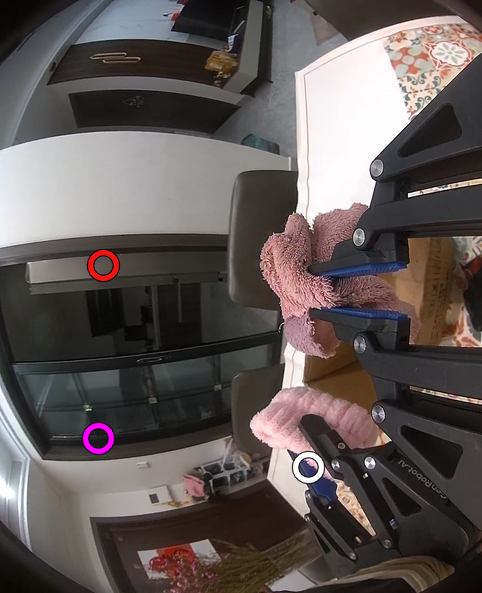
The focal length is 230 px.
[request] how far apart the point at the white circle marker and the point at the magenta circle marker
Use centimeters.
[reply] 188.4 centimeters
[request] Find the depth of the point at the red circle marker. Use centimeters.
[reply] 116.3 centimeters
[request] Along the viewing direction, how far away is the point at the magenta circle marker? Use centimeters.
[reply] 116.1 centimeters
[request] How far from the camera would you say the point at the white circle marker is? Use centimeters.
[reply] 13.0 centimeters
